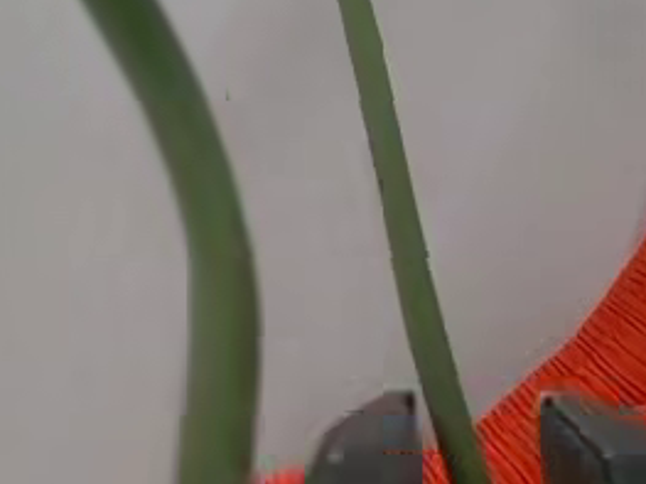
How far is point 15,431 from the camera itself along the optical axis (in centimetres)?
27.9

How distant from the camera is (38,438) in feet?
0.90

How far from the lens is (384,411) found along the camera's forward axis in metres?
0.09

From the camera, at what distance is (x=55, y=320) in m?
0.30

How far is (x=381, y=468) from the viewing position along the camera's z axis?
7.6 cm
